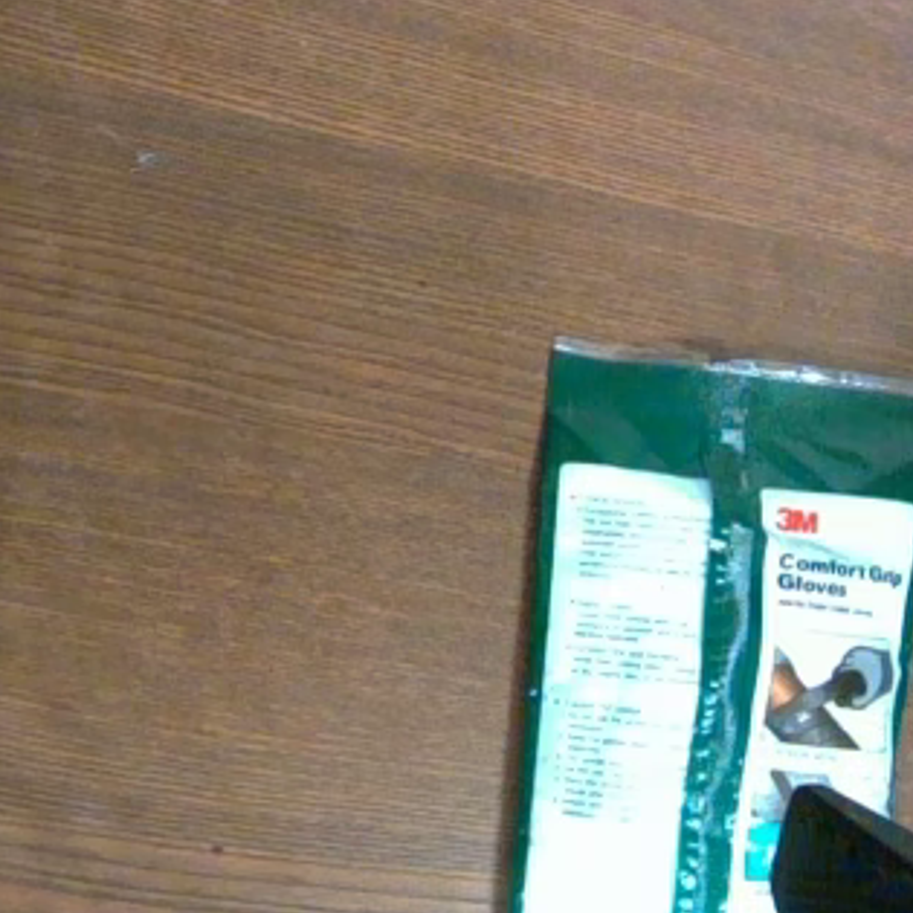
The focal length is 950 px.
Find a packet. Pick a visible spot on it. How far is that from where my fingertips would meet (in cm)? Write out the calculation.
Where the fingertips would meet: pixel (309, 845), depth: about 9.5 cm
Packet: pixel (737, 470), depth: about 32.8 cm
Ahead = object depth - fingertip depth = 32.8 - 9.5 = 23.3 cm
Right of the fingertips: about 14.7 cm
Down from the fingertips: about -4.8 cm
Straight-line distance = sqrt(ahead^2 + right^2 + down^2) = sqrt(23.3^2 + 14.7^2 + (-4.8)^2) = 28.0 cm
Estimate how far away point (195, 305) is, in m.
0.322
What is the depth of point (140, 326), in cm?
32.0
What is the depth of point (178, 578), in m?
0.317
